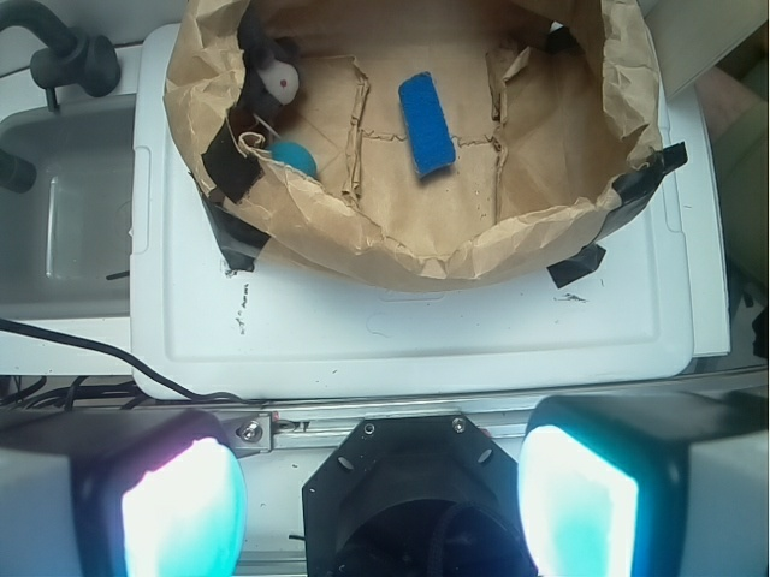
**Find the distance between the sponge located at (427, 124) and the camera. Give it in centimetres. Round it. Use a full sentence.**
Measured from the camera, the sponge located at (427, 124) is 28 centimetres away.

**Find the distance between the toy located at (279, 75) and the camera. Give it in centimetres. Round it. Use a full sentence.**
Measured from the camera, the toy located at (279, 75) is 25 centimetres away.

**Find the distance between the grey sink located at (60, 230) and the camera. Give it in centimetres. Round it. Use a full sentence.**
Measured from the camera, the grey sink located at (60, 230) is 37 centimetres away.

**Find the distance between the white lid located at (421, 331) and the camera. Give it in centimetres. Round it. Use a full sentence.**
Measured from the camera, the white lid located at (421, 331) is 28 centimetres away.

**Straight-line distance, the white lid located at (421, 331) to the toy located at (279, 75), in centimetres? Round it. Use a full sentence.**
From the white lid located at (421, 331) to the toy located at (279, 75) it is 20 centimetres.

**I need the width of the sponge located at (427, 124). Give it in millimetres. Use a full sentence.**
Edge to edge, the sponge located at (427, 124) spans 28 millimetres.

